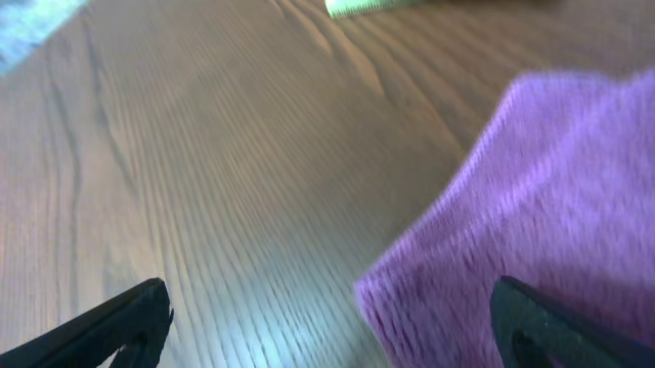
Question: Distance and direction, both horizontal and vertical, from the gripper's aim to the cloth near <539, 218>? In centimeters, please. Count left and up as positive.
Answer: [-8.8, 0.2]

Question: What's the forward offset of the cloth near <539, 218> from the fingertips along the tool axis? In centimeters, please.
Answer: 4.5

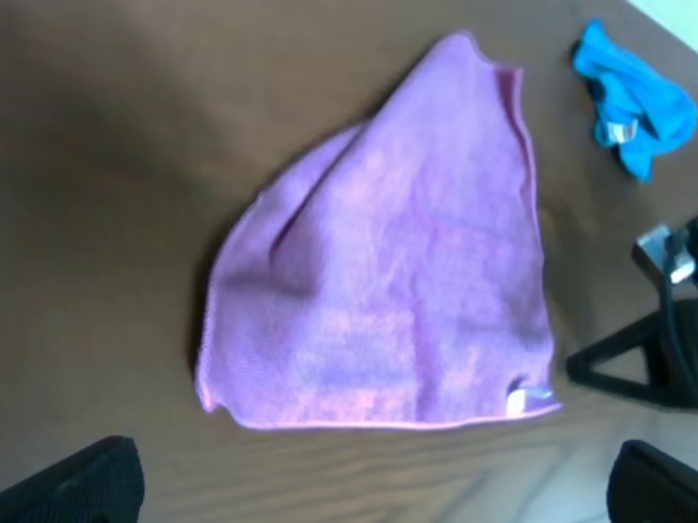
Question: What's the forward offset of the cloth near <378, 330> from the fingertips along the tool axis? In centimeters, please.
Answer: 19.6

